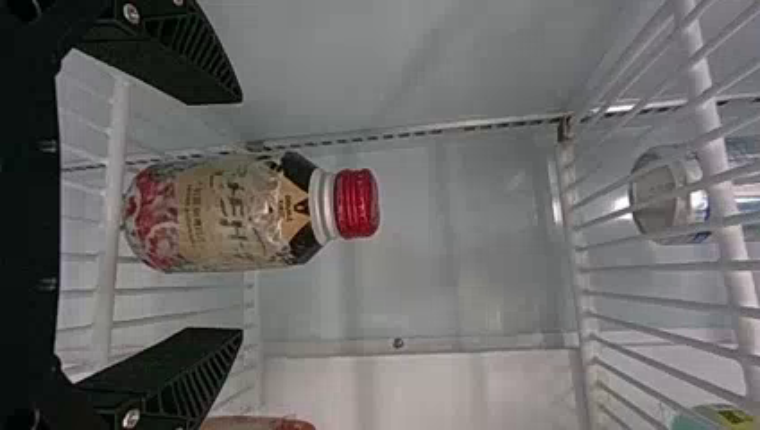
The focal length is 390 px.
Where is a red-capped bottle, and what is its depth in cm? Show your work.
Position in the image: (241, 212)
Opposite edges: (123, 220), (378, 204)
Size in the image = sqrt((378 - 123)^2 + (220 - 204)^2) = 256 px
Physical size: about 13.2 cm
Distance from the camera = focal length * physical size / size in the image = 390 * 13.2 / 256 = 20.1 cm
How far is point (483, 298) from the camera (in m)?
0.343
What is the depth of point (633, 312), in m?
0.318
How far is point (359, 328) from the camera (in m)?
0.353
